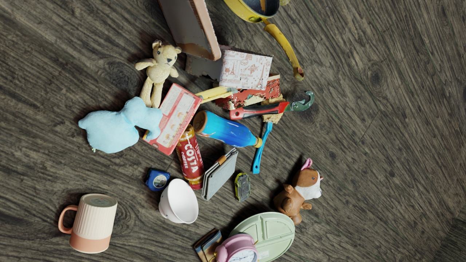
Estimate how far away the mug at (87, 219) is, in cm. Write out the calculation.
Opposite edges: (88, 193), (88, 253)
Physical size ~ 13.3 cm
Size in pixels = 253 - 193 = 60 px
Focal length ~ 330 px
Depth = focal length * physical size / size in pixels = 330 * 13.3 / 60 = 73.2 cm
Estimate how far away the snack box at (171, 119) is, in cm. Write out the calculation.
Opposite edges: (187, 91), (155, 148)
Physical size ~ 15.2 cm
Size in pixels = sqrt((187 - 155)**2 + (148 - 91)**2) = 65 px
Depth = focal length * physical size / size in pixels = 330 * 15.2 / 65 = 77.2 cm
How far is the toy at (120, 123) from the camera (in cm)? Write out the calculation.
Opposite edges: (86, 138), (162, 111)
Physical size ~ 17.3 cm
Size in pixels = sqrt((162 - 86)**2 + (138 - 111)**2) = 81 px
Depth = focal length * physical size / size in pixels = 330 * 17.3 / 81 = 70.5 cm
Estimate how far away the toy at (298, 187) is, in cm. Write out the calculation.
Opposite edges: (312, 161), (275, 208)
Physical size ~ 19.5 cm
Size in pixels = sqrt((312 - 275)**2 + (208 - 161)**2) = 60 px
Depth = focal length * physical size / size in pixels = 330 * 19.5 / 60 = 107.2 cm
